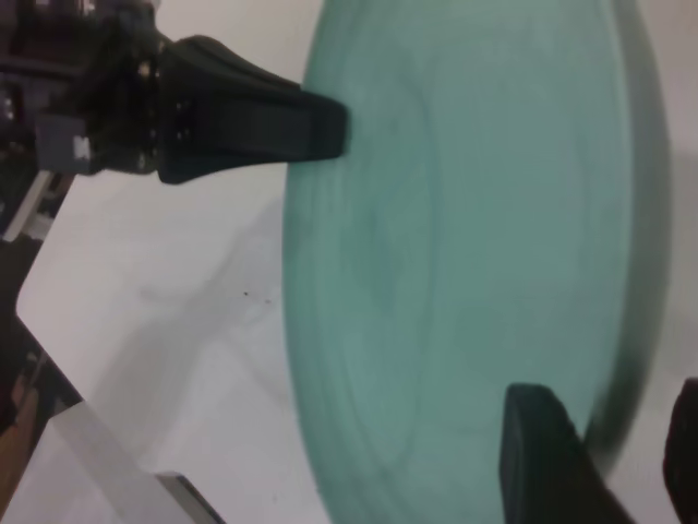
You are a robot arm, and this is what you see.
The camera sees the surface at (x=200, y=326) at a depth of 21.8 inches.
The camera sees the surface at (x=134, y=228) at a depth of 27.2 inches.
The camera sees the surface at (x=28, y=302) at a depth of 31.7 inches.
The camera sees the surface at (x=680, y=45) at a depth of 13.8 inches.
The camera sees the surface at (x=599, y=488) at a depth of 3.6 inches.
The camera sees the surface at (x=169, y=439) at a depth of 20.7 inches.
